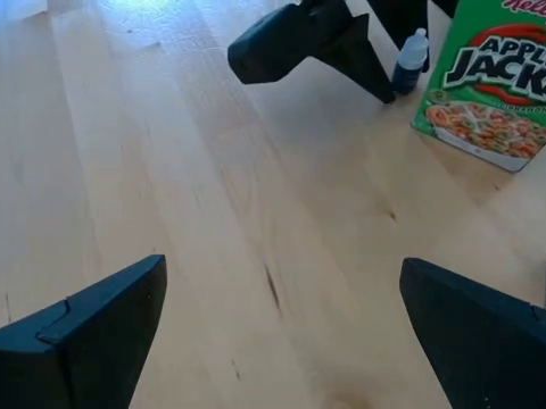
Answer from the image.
distance the spot at (272,211) to the spot at (145,89) (millimetres) = 162
the spot at (183,39) vs the spot at (137,195) depth delta (millimetres) = 74
the spot at (145,89)/the spot at (448,159) farther from lens = spot at (145,89)
which farther the spot at (520,40) vs the spot at (280,200) = spot at (280,200)
the spot at (272,211) camera range (millimetres) = 247
